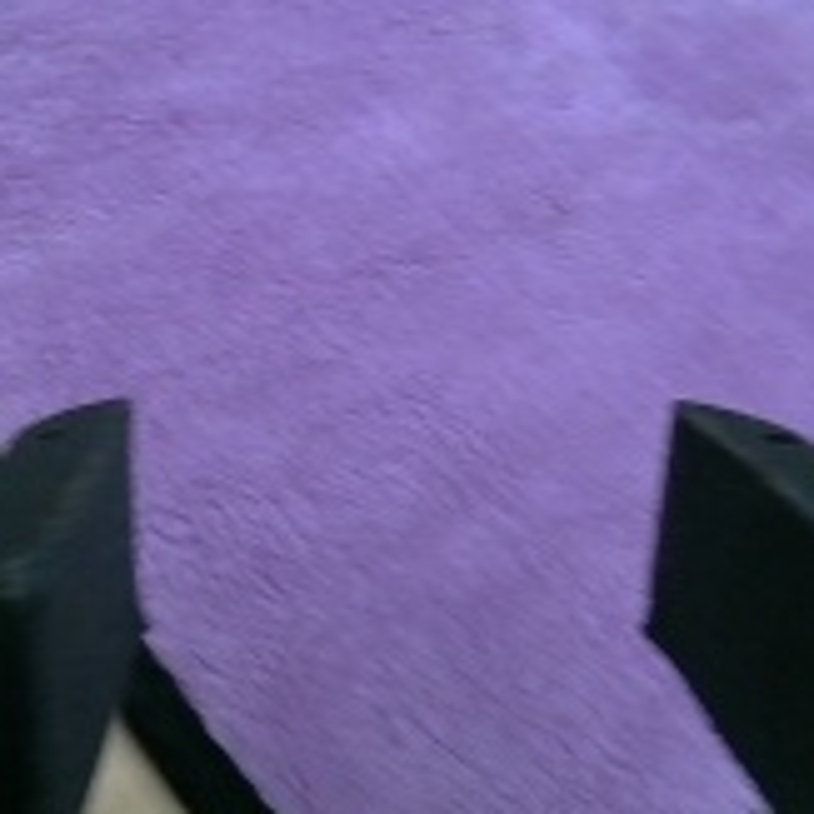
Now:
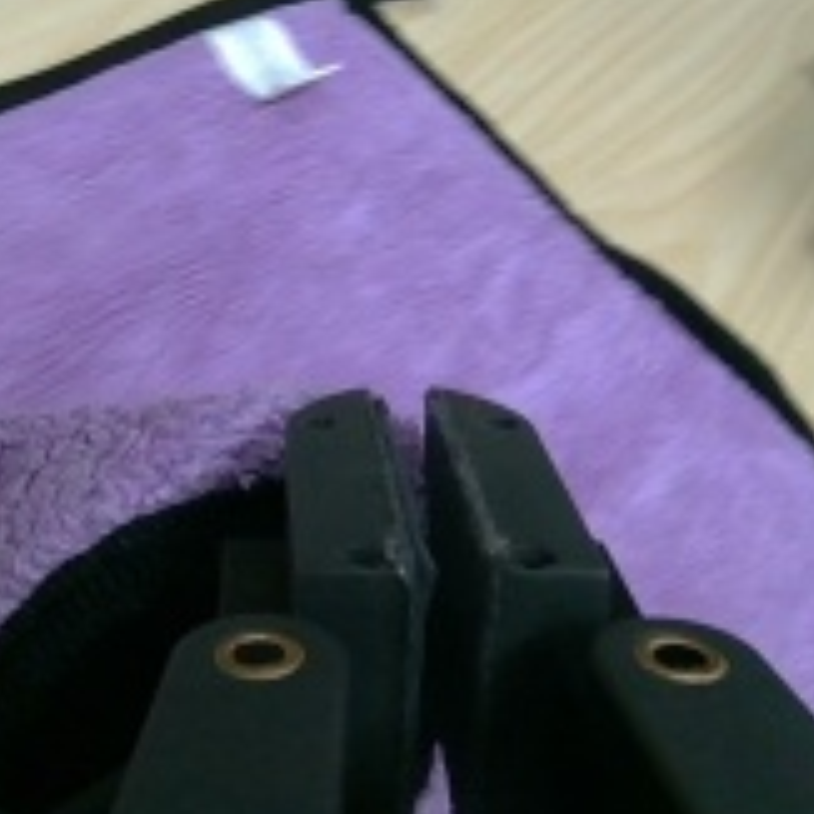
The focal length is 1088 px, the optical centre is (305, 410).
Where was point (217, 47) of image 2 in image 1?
out of view
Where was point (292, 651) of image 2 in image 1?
on the gripper
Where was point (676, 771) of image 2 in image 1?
on the gripper
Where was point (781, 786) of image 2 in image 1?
on the gripper
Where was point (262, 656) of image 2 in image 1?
on the gripper
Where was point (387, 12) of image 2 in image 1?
out of view
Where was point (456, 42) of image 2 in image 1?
out of view
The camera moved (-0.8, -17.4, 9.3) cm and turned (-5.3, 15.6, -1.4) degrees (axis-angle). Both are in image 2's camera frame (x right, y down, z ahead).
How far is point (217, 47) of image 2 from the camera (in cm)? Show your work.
Match in image 1: out of view, so can't triangulate
Depth by eye ≈ 26.0 cm
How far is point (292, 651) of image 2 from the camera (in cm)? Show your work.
Match in image 1: it moves with the camera, so can't triangulate
Depth by eye ≈ 7.3 cm
